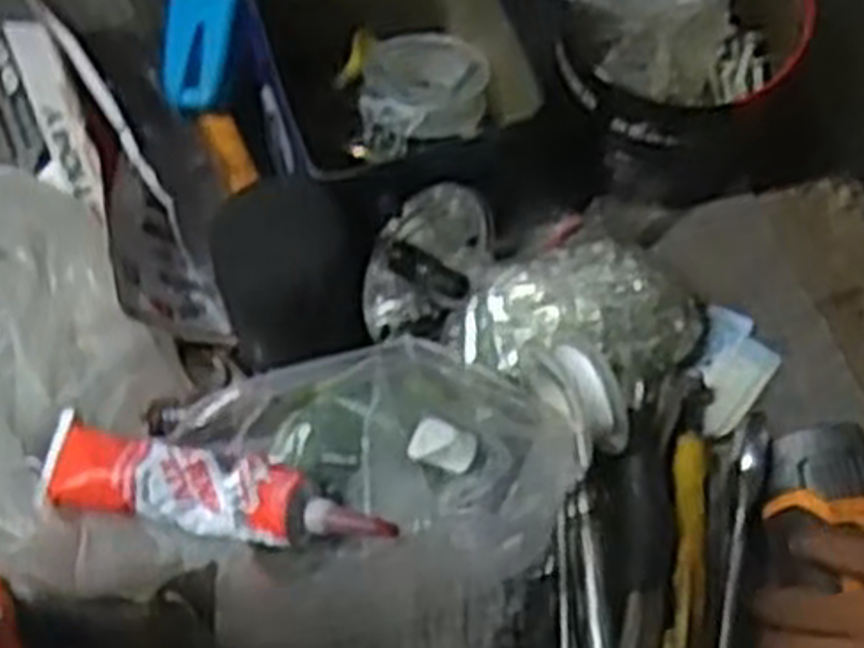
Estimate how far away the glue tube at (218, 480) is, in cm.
58.7
